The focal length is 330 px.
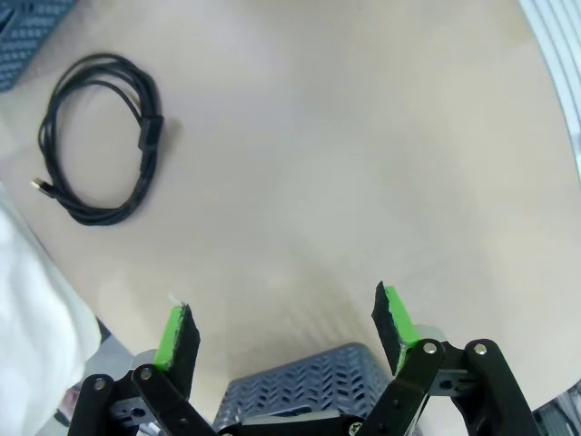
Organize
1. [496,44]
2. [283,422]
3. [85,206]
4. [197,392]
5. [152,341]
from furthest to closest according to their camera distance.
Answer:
[197,392] → [152,341] → [85,206] → [496,44] → [283,422]

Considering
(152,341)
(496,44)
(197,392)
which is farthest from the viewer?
(197,392)

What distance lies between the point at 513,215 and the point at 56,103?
47.3cm

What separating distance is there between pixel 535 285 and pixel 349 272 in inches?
9.03

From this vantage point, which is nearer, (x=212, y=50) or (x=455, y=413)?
(x=212, y=50)

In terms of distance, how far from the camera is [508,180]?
26.5 cm

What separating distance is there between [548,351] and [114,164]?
60.4 cm

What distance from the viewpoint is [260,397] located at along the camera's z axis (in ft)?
1.13

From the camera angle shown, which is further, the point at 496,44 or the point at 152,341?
the point at 152,341

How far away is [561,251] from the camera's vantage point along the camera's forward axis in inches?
11.27

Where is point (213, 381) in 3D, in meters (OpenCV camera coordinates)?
(-0.108, 0.217, 0.406)

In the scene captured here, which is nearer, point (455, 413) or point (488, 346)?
point (488, 346)

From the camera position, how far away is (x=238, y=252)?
1.048 ft

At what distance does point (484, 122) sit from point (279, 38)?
0.624 feet

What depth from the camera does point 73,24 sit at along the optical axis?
0.24 meters

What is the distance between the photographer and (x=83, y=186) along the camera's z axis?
1.004 feet

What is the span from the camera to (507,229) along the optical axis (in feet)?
0.93

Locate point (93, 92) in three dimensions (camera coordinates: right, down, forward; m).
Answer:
(-0.195, -0.128, 0.265)

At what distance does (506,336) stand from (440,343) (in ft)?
1.12

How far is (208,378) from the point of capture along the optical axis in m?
0.40

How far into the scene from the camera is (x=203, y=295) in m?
0.34

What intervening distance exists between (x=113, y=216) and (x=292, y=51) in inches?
9.15

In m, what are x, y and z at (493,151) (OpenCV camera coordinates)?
(0.182, -0.065, 0.256)
